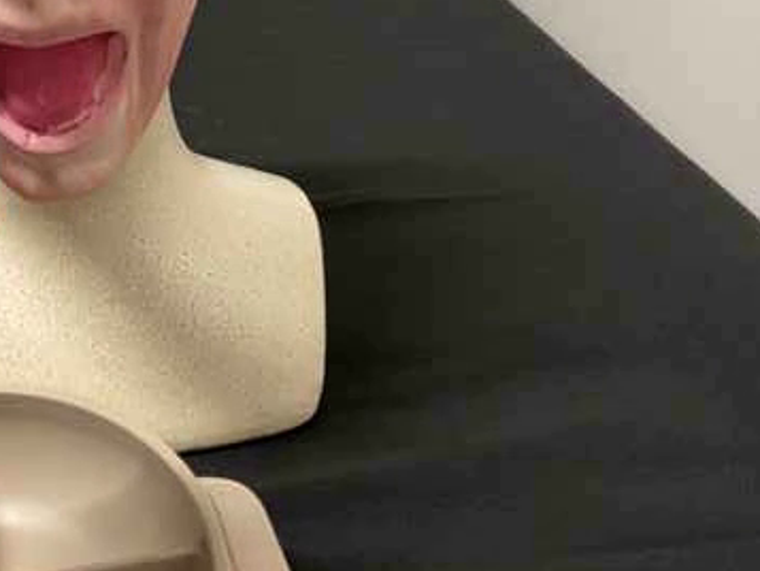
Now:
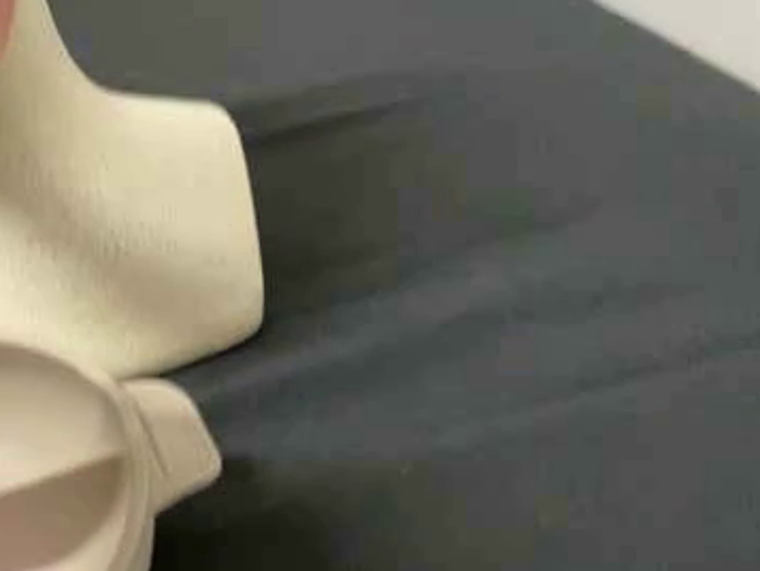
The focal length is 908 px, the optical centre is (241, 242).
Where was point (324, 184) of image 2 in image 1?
[380, 272]
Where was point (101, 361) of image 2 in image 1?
[162, 433]
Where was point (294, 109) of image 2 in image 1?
[352, 183]
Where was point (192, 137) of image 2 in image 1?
[276, 217]
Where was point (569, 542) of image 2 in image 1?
out of view
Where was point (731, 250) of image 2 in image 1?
out of view
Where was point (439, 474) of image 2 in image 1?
out of view
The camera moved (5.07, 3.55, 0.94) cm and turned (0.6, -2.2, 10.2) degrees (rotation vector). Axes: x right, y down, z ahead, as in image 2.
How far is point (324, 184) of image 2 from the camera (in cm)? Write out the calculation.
Same point in image 1: (380, 272)
Lens distortion: small
Corrected for the turn = (380, 272) rotated by (-0.6, 2.2, -10.2) degrees = (420, 253)
Disparity in x = 420 - 324 = 96 px
Pixels from centre = 420 - 241 = 179 px
Depth = (focal length * move right - pixels from centre * move ahead) / disparity = (908 * 5.07 - 179 * 0.94) / 96 = (4603.56 - 168.26) / 96 = 4435.3 / 96 = 46.2 cm
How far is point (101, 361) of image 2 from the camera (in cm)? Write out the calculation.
Same point in image 1: (162, 433)
Lens distortion: small
Corrected for the turn = (162, 433) rotated by (-0.6, 2.2, -10.2) degrees = (233, 450)
Disparity in x = 233 - 101 = 132 px
Pixels from centre = 233 - 241 = -8 px
Depth = (focal length * move right - pixels from centre * move ahead) / disparity = (908 * 5.07 - (-8) * 0.94) / 132 = (4603.56 - (-7.52)) / 132 = 4611.08 / 132 = 34.9 cm
